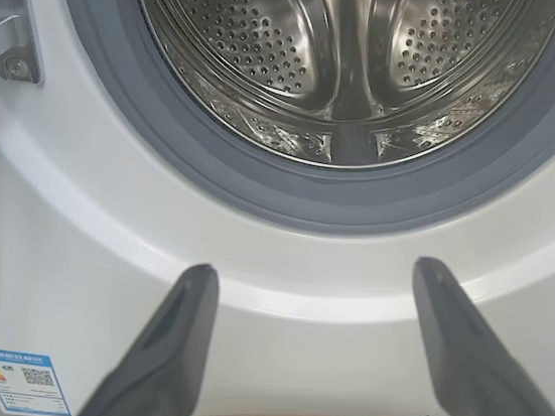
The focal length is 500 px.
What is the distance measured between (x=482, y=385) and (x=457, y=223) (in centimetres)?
30.6

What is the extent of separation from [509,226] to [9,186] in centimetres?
35.1

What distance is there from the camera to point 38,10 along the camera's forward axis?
28.0 cm

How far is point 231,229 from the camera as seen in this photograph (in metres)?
0.38

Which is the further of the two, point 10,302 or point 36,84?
point 10,302

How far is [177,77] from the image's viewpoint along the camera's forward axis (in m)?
0.33

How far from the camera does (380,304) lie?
411 mm

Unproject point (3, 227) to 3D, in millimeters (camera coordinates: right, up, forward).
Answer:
(-191, -13, 372)

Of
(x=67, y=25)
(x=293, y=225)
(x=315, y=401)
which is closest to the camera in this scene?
(x=67, y=25)

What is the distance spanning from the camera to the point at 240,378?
460 millimetres

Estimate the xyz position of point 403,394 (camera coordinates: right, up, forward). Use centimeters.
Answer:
(11.8, -17.5, 46.7)

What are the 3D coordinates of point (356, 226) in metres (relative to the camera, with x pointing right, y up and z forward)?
(0.058, -0.014, 0.368)

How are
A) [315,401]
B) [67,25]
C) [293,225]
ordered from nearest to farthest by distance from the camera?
1. [67,25]
2. [293,225]
3. [315,401]

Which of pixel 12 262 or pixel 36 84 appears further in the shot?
pixel 12 262

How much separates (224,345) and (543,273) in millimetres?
263

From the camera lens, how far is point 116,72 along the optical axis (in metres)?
0.30

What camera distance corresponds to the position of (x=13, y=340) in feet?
1.47

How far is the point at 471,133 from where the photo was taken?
1.120 ft

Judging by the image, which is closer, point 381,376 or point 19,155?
point 19,155

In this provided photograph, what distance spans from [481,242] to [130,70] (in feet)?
0.90

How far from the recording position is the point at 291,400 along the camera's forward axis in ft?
1.57

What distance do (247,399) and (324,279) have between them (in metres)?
0.16

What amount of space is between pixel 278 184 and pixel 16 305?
233 mm
